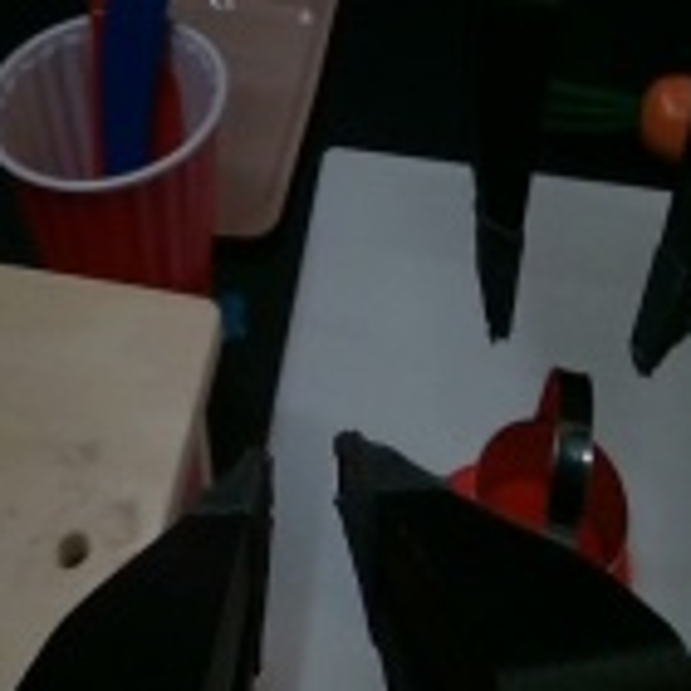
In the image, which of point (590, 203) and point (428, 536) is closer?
point (428, 536)

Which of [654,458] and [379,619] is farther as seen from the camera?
[654,458]

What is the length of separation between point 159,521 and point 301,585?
11.3 centimetres

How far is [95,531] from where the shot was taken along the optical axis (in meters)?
0.197

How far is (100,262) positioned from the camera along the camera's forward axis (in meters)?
0.290

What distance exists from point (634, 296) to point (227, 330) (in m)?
0.201

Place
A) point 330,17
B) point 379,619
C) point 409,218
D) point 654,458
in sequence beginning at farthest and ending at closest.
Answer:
1. point 330,17
2. point 409,218
3. point 654,458
4. point 379,619

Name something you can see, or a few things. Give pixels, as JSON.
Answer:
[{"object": "cutter", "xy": [566, 472]}]

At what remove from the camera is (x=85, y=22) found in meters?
0.332

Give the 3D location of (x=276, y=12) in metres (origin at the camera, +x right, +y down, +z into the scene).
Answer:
(-0.048, -0.174, 0.533)

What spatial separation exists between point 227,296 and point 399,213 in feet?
0.328

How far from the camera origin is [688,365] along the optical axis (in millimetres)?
363

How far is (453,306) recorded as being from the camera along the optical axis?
382 mm

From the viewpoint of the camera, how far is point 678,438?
34.2 centimetres

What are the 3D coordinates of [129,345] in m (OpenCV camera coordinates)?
(-0.066, 0.000, 0.231)

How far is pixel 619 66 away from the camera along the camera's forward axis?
0.497 meters

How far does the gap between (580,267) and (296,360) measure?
0.151 m

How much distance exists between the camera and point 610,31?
20.49 inches
